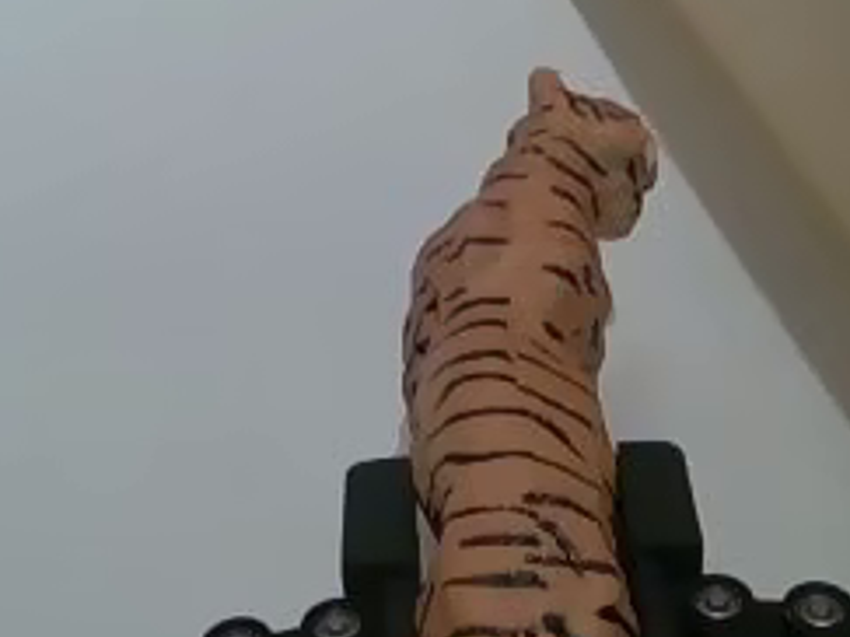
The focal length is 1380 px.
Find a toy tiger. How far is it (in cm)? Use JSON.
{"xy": [522, 414], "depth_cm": 16.5}
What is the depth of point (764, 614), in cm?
15.3
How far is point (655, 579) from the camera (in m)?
0.157
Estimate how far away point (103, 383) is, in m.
0.226
